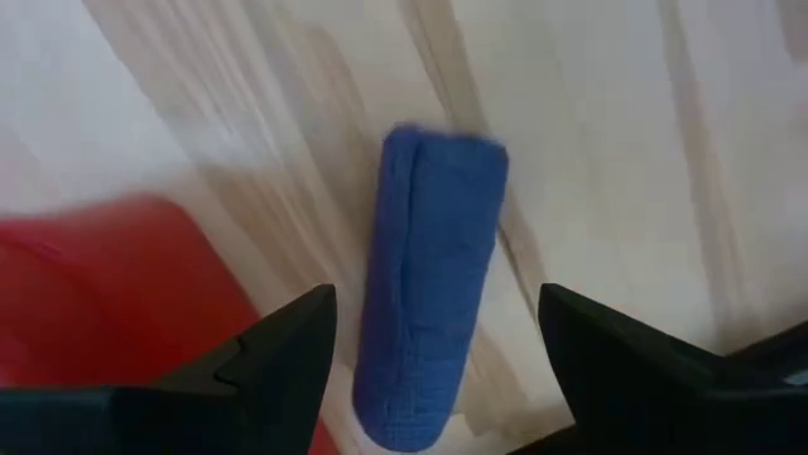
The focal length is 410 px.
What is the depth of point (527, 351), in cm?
17.9
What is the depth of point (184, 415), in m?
0.044
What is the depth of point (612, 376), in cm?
7.6
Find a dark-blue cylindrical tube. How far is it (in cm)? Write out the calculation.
Position in the image: (428, 334)
Edges: (367, 283), (479, 297)
Apparent size = √((479 − 367)² + (297 − 283)²) = 113 px
Actual size ≈ 3.9 cm
Distance from the camera = focal length × actual size ÷ apparent size = 410 × 3.9 ÷ 113 = 14.2 cm
